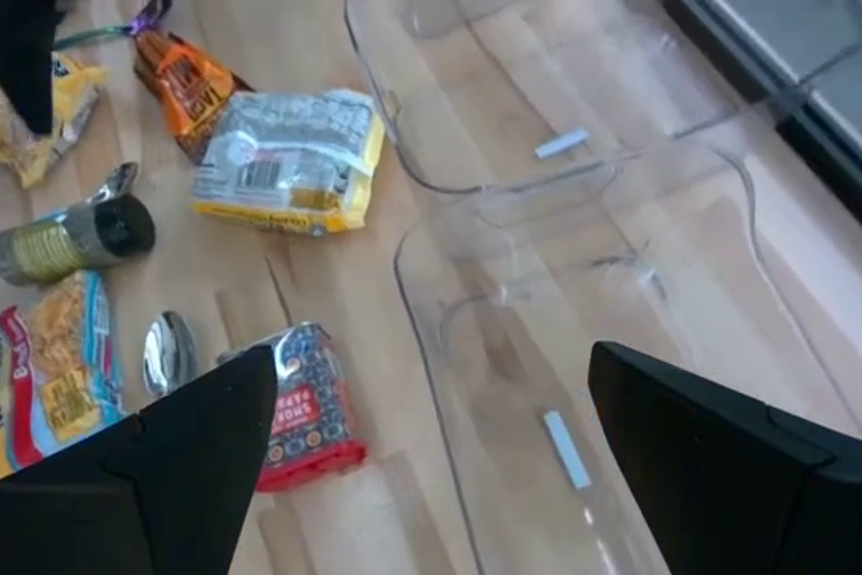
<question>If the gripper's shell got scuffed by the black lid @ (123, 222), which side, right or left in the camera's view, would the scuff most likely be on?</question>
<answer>left</answer>
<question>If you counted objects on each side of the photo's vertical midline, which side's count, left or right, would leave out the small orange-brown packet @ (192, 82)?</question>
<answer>right</answer>
